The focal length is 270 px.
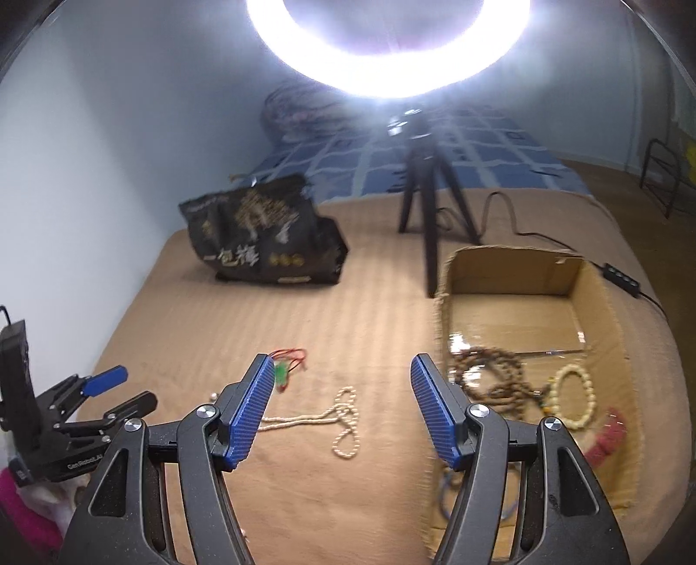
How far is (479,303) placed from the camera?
261 millimetres

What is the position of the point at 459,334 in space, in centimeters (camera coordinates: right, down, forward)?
(11.5, 4.5, 24.3)

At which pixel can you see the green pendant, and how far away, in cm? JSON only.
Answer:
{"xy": [283, 371], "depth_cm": 27.5}

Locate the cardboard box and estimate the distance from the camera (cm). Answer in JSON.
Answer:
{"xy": [513, 317], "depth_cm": 23.7}

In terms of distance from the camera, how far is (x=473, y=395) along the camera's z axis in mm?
197

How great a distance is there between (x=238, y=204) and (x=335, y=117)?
79.1 centimetres

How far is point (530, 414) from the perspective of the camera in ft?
0.56

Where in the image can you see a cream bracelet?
[570,395]

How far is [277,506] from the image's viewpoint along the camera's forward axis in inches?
6.87

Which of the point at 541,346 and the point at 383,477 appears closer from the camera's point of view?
the point at 383,477

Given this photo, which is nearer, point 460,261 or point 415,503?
point 415,503

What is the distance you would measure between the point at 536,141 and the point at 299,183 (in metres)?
0.82

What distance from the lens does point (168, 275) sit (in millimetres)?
483

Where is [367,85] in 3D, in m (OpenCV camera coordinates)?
(0.023, -0.189, 0.197)

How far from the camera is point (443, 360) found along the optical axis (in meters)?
0.20

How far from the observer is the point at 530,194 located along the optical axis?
38.0cm

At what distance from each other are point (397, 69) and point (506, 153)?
1.815 ft

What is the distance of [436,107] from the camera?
2.528 feet

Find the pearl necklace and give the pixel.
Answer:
(343, 417)

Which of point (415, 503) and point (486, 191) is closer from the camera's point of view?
point (415, 503)

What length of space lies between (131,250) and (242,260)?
362 mm
